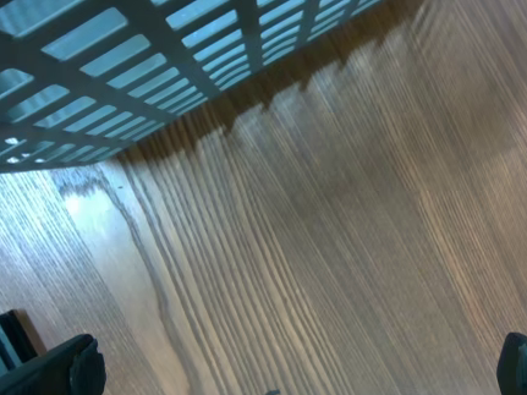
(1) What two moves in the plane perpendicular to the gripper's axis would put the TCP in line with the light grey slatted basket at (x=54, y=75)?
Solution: Left by 3.4 inches; up by 2.2 inches.
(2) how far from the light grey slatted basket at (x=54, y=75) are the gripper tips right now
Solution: 5.0 inches.
